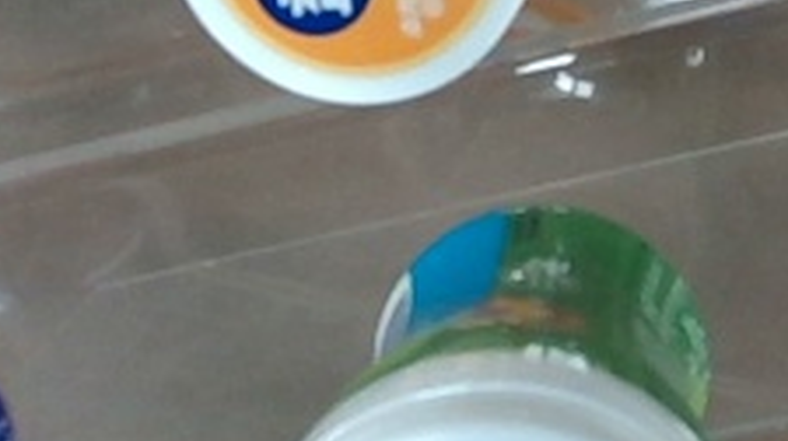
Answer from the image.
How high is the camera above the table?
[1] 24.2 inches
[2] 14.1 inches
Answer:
[2]
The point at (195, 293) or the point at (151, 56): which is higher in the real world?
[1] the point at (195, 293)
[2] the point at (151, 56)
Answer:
[1]
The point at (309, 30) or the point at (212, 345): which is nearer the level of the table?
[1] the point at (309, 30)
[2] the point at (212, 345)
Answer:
[2]
